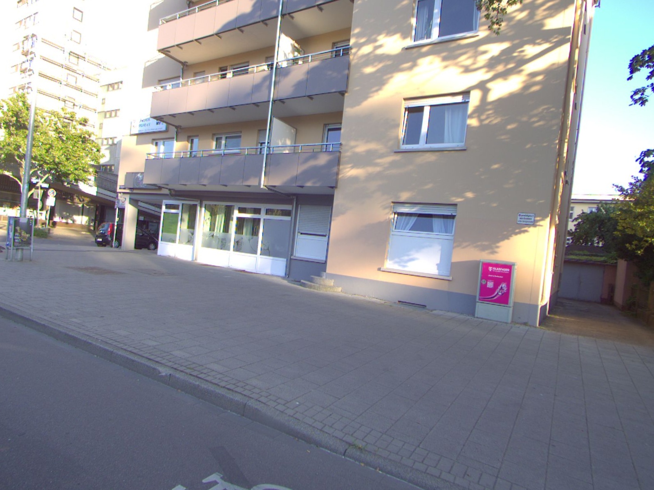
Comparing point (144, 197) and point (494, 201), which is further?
point (144, 197)

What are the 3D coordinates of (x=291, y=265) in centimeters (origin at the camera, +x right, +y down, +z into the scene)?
(-131, 73, 1460)

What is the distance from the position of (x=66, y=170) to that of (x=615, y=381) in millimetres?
33344

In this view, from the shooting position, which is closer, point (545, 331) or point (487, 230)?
point (545, 331)

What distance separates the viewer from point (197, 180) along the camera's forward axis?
15.1 metres

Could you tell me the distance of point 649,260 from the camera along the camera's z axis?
1780 centimetres

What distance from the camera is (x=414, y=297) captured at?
1077 centimetres

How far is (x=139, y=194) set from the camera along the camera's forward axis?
19.9 metres

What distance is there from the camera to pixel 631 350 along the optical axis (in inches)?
308

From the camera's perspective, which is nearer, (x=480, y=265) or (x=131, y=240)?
(x=480, y=265)

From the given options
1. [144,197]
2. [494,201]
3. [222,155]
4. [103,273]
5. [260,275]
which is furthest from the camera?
[144,197]

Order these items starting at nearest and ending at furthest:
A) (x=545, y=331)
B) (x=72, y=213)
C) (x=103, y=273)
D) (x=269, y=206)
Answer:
(x=545, y=331)
(x=103, y=273)
(x=269, y=206)
(x=72, y=213)

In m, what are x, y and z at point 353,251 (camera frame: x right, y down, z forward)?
(0.75, 0.19, 11.79)

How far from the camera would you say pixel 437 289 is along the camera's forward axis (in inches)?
413

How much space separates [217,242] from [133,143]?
25.2 ft

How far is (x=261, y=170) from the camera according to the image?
44.5 ft

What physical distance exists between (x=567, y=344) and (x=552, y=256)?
268 cm

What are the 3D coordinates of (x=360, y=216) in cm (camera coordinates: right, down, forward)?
(94, -80, 1172)

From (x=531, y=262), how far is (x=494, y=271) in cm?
84

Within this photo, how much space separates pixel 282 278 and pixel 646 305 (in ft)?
44.0

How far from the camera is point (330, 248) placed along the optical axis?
13843mm

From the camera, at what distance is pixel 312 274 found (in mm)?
14099

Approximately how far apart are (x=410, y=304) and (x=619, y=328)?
580cm
